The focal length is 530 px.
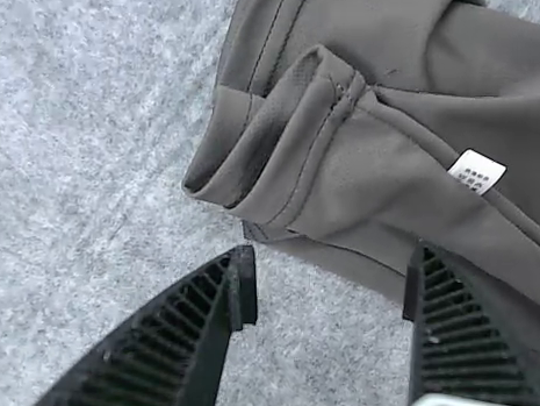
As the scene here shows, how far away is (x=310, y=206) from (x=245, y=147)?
30 mm

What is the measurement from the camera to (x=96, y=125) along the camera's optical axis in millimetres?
198

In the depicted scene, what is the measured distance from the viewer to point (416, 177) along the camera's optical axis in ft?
0.54

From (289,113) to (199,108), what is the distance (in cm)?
4.6

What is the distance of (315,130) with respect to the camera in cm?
16.6

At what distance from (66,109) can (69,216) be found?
1.66 inches

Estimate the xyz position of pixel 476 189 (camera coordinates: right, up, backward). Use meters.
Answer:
(0.069, 0.005, -0.176)

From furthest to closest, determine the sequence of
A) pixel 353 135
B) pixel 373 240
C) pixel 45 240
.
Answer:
pixel 45 240
pixel 373 240
pixel 353 135

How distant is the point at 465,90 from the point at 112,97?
0.13 m

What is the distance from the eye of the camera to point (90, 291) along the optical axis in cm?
22.0

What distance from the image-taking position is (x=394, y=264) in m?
0.20

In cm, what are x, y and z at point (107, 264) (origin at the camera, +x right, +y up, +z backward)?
(-6.6, -2.5, -21.6)

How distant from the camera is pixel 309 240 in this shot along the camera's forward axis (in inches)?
8.38

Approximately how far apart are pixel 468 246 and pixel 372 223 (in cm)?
3.3

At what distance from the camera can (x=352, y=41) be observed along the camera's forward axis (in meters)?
0.18

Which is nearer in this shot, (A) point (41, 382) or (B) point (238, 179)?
(B) point (238, 179)

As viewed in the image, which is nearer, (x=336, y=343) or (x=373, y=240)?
(x=373, y=240)

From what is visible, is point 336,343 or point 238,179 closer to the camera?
point 238,179

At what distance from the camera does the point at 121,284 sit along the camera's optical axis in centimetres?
21.9

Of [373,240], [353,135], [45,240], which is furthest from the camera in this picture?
[45,240]

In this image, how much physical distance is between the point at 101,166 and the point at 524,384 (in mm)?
165

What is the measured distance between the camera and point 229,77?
185mm

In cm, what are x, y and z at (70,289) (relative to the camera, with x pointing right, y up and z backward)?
(-8.1, -3.5, -21.9)
